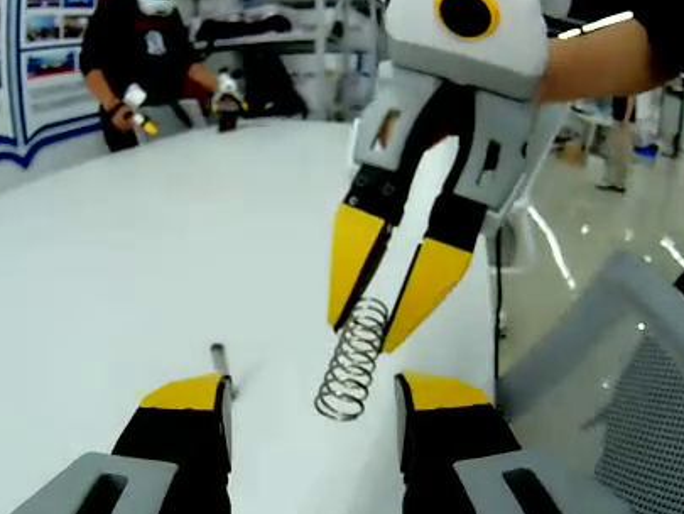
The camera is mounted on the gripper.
Measure the straight-line distance from the point at (21, 56) to the point at (519, 398). Measure in cm. Digits only. -> 255.3
Measure the straight-line distance from the point at (137, 24) to the point at (298, 154). Measure in cm. Digits only. -> 89.0
Measure the straight-line distance from the point at (114, 222) to the point at (524, 46). Measure in cm. Digits only. -> 66.8
The point at (21, 56) or the point at (114, 222): which one is nearer the camera? -> point at (114, 222)
Identify whichever of the point at (524, 46) and the point at (137, 24) lies farther from the camera. -> point at (137, 24)
